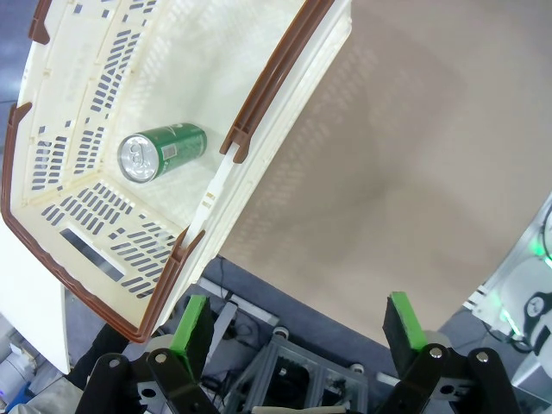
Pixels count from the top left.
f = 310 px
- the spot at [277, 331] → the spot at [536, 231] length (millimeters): 1386
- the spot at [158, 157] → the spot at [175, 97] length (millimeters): 150
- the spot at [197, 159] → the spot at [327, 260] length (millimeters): 229
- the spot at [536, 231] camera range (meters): 0.46
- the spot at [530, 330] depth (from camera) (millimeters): 390
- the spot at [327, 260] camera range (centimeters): 43
